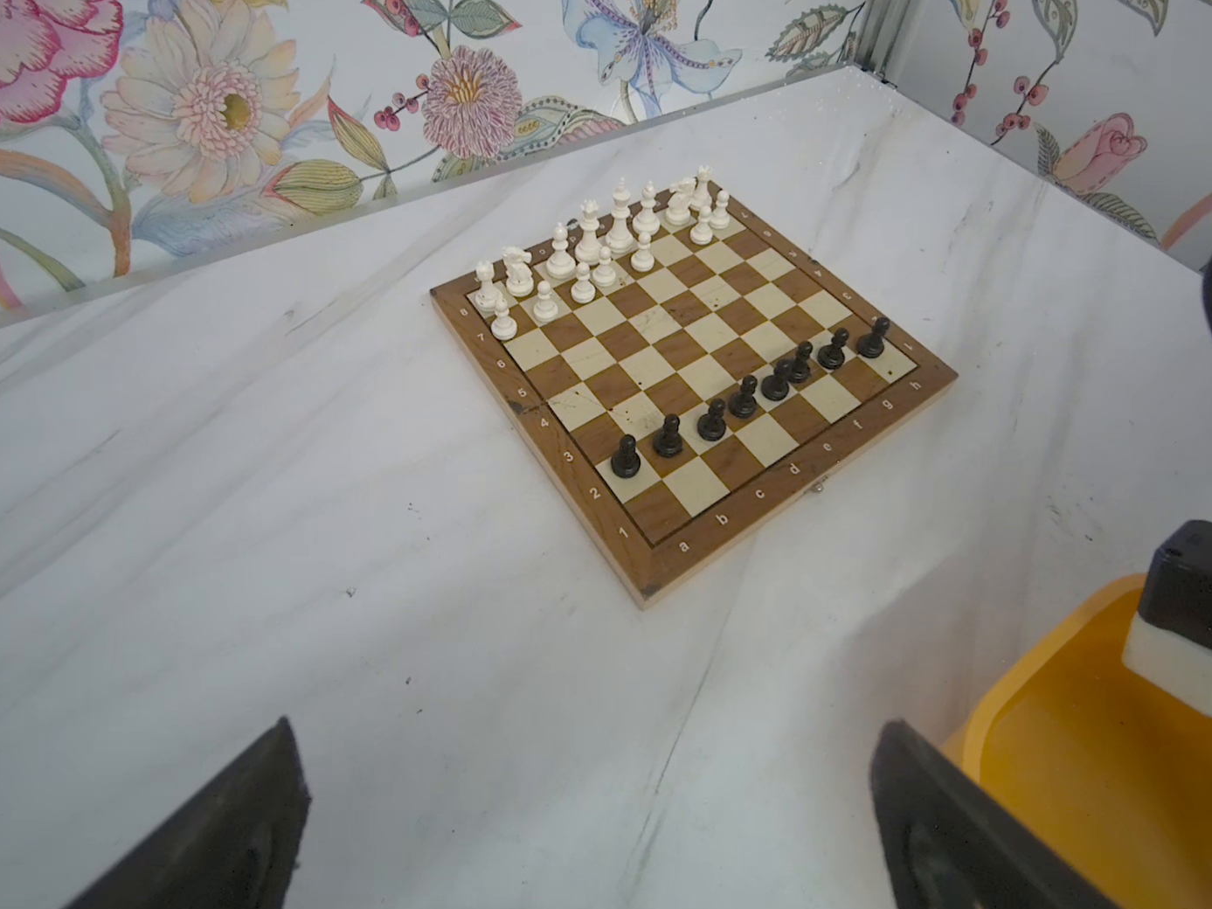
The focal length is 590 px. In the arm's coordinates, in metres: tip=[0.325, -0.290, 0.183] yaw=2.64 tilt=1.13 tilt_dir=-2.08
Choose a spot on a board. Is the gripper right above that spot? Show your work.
Board: at (695, 379)
Where the gripper would land: (576, 860)
Gap right in the picture ≈ 0.070 m
Gap up in the picture ≈ 0.218 m
Picture right, in the arm's axes = (cos(yaw), sin(yaw)) = (cos(2.64), sin(2.64)) = (-0.877, 0.481)
Picture up, in the arm's axes = (-sin(yaw), cos(yaw)) = (-0.481, -0.877)
Move = gap right × picture right + gap up × picture up = 0.070 × (-0.877, 0.481) + 0.218 × (-0.481, -0.877) = (-0.166, -0.158) m
Target = tip + move = (0.325, -0.290) + (-0.166, -0.158) = (0.159, -0.448) m
Length of the move = √((-0.166)² + (-0.158)²) = 0.229 m
Lined up (within 0.02 m)? 0.229 ≥ 0.02, so no
